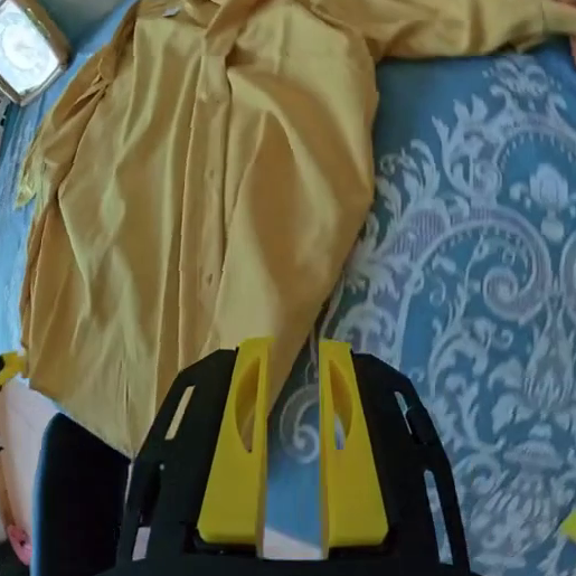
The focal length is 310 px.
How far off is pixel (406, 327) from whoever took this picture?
0.246m
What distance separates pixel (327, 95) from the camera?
0.289m
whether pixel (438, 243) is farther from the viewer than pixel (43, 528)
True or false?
False
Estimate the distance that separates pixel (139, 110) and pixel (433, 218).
0.461m
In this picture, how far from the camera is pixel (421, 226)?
0.256m
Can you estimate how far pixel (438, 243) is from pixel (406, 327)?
0.076m
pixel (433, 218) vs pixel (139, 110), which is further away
Pixel (139, 110)
